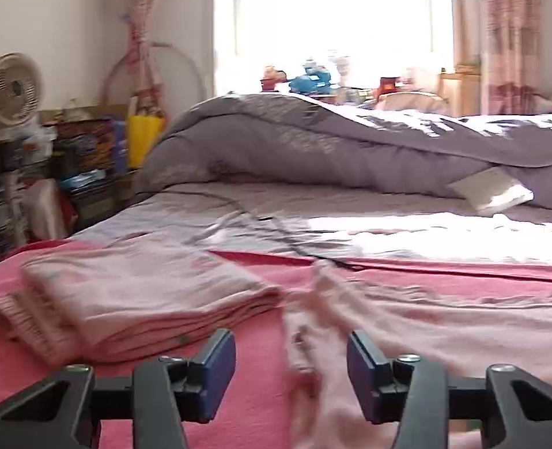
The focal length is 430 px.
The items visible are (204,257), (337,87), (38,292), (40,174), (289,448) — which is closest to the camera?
(289,448)

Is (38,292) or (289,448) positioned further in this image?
(38,292)

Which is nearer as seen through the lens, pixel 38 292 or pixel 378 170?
pixel 38 292

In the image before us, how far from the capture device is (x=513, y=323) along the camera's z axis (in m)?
0.310

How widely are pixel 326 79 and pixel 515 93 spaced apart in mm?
1436

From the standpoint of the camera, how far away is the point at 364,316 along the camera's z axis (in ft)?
0.982

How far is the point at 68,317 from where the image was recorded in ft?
0.876

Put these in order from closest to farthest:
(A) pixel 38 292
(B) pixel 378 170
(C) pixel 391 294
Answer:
(A) pixel 38 292 → (C) pixel 391 294 → (B) pixel 378 170

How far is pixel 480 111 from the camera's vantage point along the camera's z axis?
221.9 centimetres

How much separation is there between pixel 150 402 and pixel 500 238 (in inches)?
27.12

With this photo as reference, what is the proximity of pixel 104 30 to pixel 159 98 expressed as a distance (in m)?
0.639

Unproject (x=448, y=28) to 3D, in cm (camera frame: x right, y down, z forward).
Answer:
(104.9, -121.9, 231.0)

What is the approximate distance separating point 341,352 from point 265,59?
3.216 m

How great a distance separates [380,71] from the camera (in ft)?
9.275

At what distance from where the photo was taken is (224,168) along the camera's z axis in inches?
43.30

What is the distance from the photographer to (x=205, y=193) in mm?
956

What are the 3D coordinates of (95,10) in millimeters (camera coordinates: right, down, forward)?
(-1153, -1362, 2320)

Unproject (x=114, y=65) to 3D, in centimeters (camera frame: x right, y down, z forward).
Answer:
(-103.5, -101.3, 248.6)

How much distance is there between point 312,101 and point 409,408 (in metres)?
1.048

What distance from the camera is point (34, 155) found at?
1.642 metres

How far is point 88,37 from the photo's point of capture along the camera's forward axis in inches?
90.60

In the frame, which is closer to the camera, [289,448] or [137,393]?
[137,393]

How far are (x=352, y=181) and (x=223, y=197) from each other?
1.029 ft
